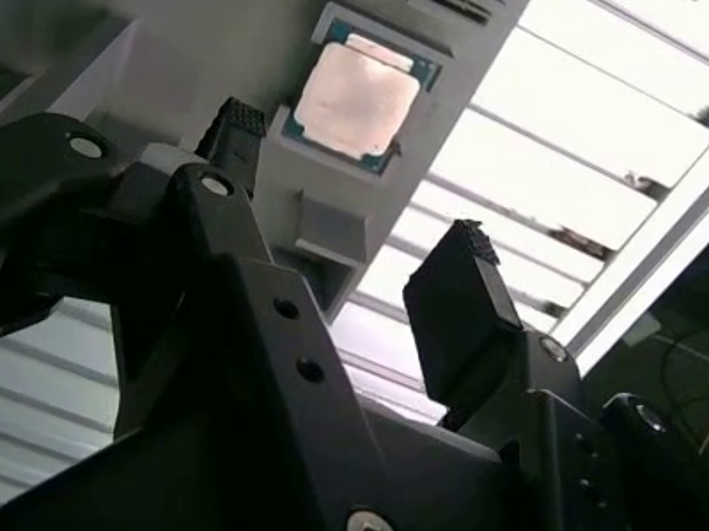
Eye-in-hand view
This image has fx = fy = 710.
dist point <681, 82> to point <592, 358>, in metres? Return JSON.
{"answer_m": 0.156}
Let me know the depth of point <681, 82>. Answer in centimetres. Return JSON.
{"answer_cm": 31.0}
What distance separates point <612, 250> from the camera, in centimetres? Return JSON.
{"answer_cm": 35.9}
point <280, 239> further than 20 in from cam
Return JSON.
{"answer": false}
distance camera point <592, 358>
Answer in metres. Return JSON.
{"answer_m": 0.395}
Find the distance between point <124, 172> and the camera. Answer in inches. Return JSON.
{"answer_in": 4.3}
